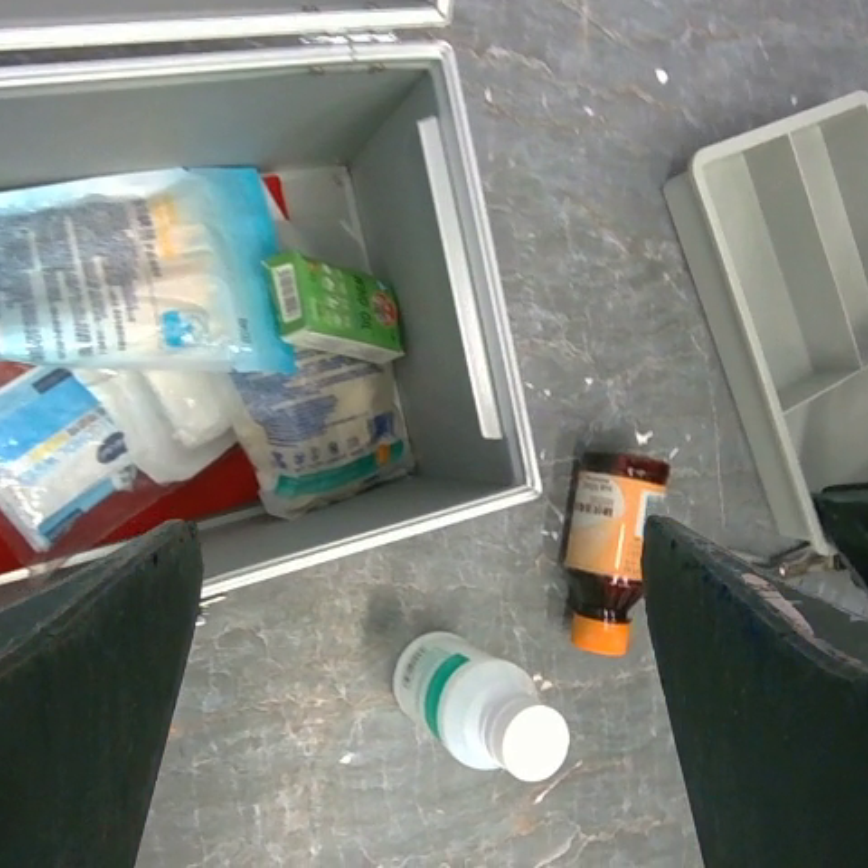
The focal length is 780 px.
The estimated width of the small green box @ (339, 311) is 3.5 centimetres.
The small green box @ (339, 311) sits 31.3 centimetres from the camera.
